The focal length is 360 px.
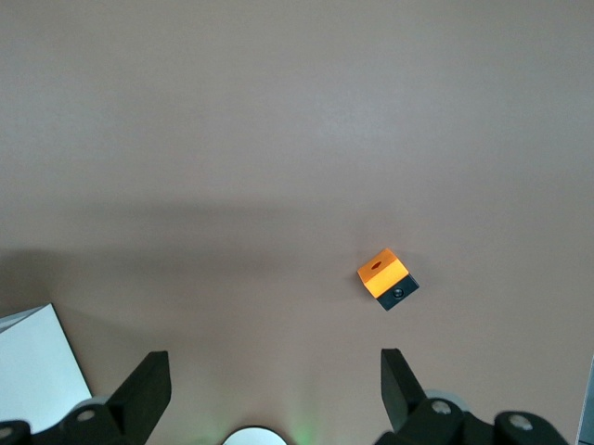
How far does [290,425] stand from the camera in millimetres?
741

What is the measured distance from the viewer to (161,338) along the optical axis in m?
0.702

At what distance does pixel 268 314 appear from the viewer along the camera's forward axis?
691 mm

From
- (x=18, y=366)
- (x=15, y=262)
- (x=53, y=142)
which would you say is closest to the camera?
(x=18, y=366)

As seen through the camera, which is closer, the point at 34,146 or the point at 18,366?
the point at 18,366

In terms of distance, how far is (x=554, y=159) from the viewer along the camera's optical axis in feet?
2.069

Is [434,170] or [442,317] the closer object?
[434,170]

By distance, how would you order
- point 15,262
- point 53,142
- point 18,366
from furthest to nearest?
point 15,262 → point 53,142 → point 18,366

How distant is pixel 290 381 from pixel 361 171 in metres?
0.437

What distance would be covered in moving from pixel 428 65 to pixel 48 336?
0.826 meters

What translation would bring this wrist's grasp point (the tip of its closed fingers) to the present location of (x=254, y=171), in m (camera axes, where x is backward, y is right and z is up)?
(-0.473, -0.068, 0.152)

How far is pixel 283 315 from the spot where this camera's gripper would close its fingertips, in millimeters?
541

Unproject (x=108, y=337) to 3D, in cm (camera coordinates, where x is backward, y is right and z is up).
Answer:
(-70.1, -37.6, -22.4)

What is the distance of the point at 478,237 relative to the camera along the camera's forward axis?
2.164 feet

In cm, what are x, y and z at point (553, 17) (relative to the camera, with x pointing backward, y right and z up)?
(-58.4, 41.7, 33.9)

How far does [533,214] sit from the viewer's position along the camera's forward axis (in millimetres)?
651

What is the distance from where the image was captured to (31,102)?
2.013 ft

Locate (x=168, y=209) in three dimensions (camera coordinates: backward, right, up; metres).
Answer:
(-0.651, -0.237, 0.027)

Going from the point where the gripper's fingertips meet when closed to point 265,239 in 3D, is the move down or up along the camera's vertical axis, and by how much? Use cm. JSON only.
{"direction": "up", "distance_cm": 3.1}

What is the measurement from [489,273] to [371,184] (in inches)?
11.18

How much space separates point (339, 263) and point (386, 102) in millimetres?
298

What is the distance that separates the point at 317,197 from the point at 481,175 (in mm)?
294

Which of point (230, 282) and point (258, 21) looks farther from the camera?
point (230, 282)

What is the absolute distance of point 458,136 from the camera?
624 mm

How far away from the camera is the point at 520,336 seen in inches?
27.52

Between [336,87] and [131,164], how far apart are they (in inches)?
15.10

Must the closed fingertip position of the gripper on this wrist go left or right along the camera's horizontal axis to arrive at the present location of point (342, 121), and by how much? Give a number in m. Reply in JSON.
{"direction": "right", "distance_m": 0.085}
